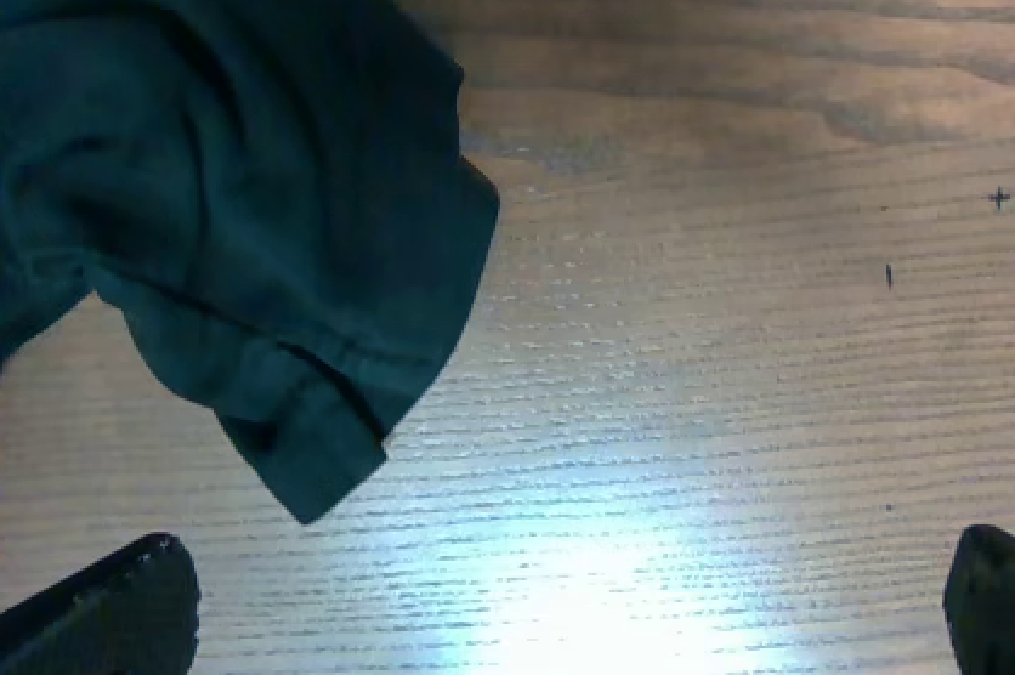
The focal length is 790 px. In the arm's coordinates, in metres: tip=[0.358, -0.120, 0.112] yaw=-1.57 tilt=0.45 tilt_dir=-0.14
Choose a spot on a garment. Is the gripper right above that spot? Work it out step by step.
Garment: pixel (115, 95)
Where the gripper would land: (520, 410)
Gap right in the image ≈ -0.093 m
Gap up in the image ≈ 0.076 m
Image right, in the arm's axes = (cos(yaw), sin(yaw)) = (cos(-1.57), sin(-1.57)) = (0.001, -1.000)
Image up, in the arm's axes = (-sin(yaw), cos(yaw)) = (1.000, 0.001)
Move = gap right · image right + gap up · image up = -0.093 · (0.001, -1.000) + 0.076 · (1.000, 0.001) = (0.076, 0.093) m
New position = tip + move = (0.358, -0.120) + (0.076, 0.093) = (0.434, -0.027) m
Distance to move = √(0.076² + 0.093²) = 0.120 m
Lined up (within 0.02 m)? 0.120 ≥ 0.02, so no
